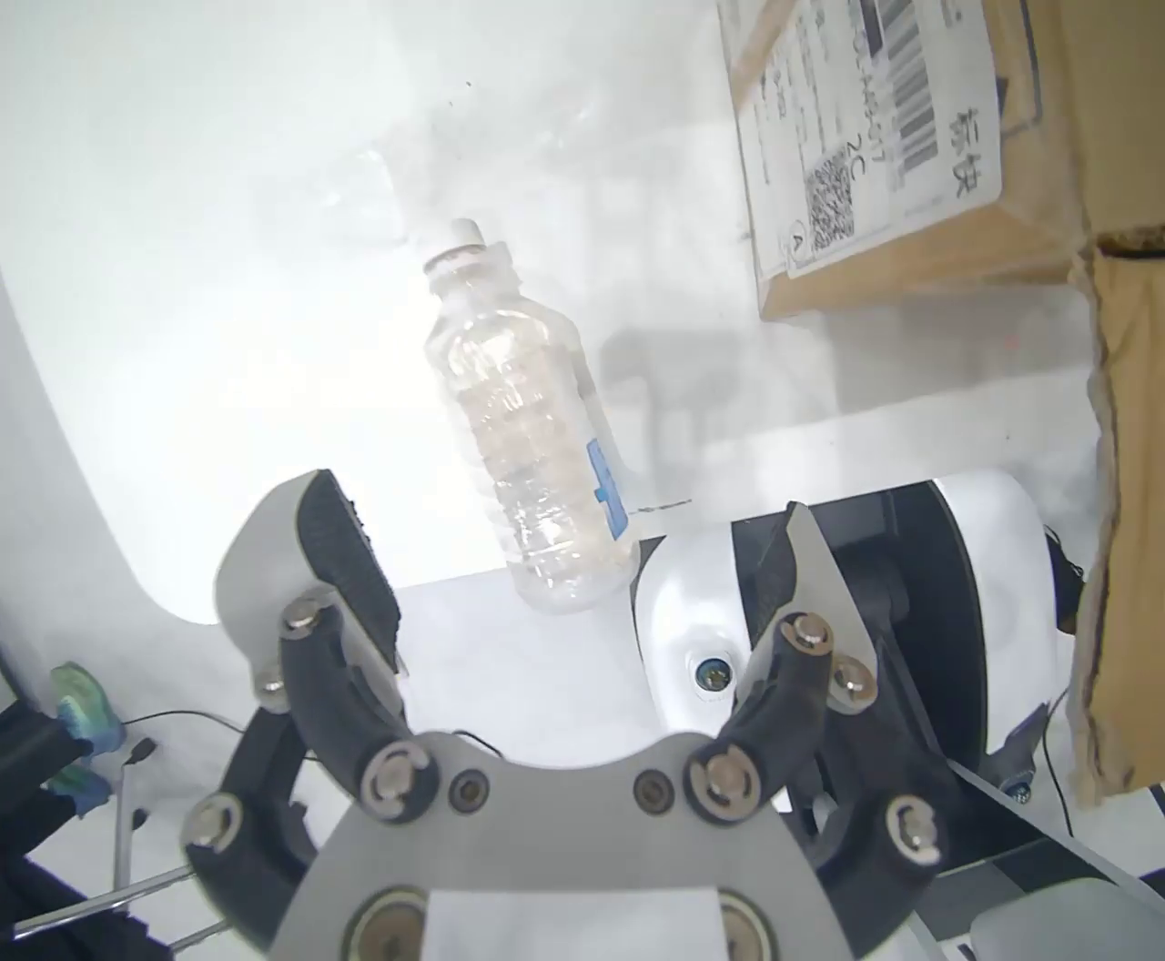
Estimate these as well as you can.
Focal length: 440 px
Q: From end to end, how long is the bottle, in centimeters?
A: 17.7
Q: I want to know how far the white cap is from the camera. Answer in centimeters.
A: 17.9
